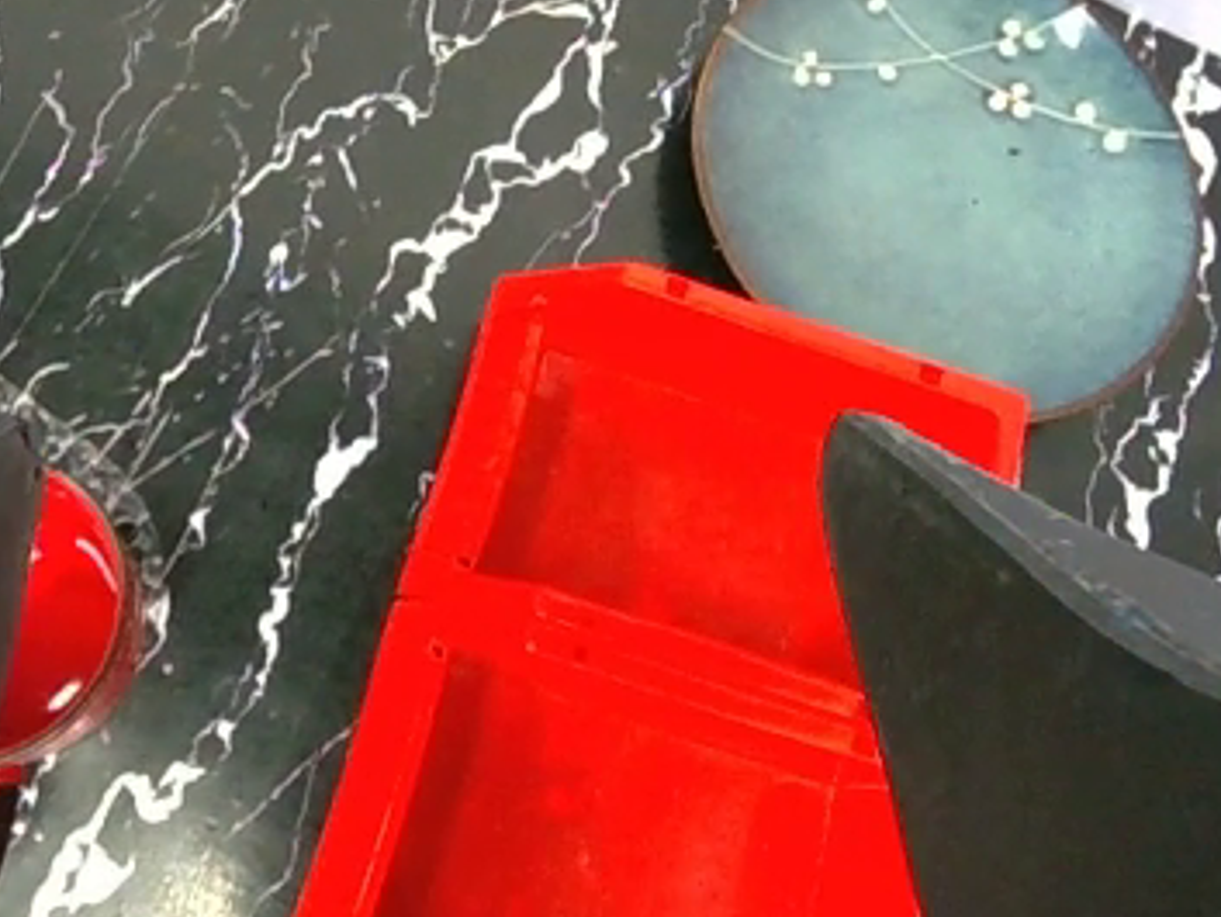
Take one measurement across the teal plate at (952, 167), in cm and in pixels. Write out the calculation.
True size ≈ 21.1 cm
Edge pixels: (710, 53), (1194, 267)
Apparent size = √((1194 − 710)² + (267 − 53)²) = 529 px
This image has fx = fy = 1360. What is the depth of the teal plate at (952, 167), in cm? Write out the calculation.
Distance = focal length × true size / apparent size = 1360 × 21.1 / 529 = 54.2 cm
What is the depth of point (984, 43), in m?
0.576
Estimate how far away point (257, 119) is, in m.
0.537
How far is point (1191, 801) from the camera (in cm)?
7.7
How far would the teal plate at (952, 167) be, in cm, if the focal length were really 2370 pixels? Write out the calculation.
Distance = focal length × true size / apparent size = 2370 × 21.1 / 529 = 94.5 cm
